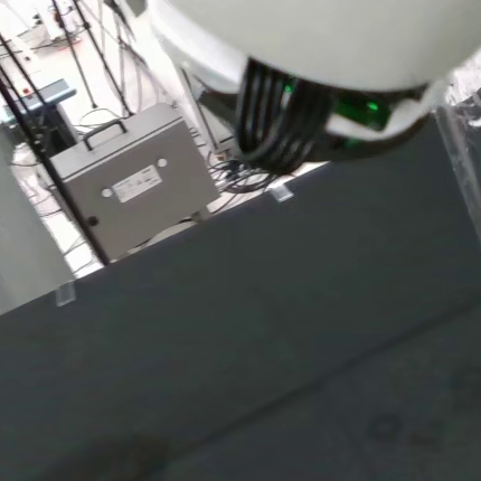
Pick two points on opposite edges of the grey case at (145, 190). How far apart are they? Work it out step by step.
Real size: about 35.4 cm
Opposite edges: (110, 127), (167, 227)
Size in the image = sqrt((167 - 110)^2 + (227 - 127)^2) = 115 px
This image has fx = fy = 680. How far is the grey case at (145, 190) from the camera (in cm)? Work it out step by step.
Depth = focal length * real size / size in the image = 680 * 35.4 / 115 = 209.3 cm
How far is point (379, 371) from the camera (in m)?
0.543
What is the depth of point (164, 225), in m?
2.169
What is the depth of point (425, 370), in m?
0.530
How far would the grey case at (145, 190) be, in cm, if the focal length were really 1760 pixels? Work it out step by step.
Depth = focal length * real size / size in the image = 1760 * 35.4 / 115 = 541.8 cm
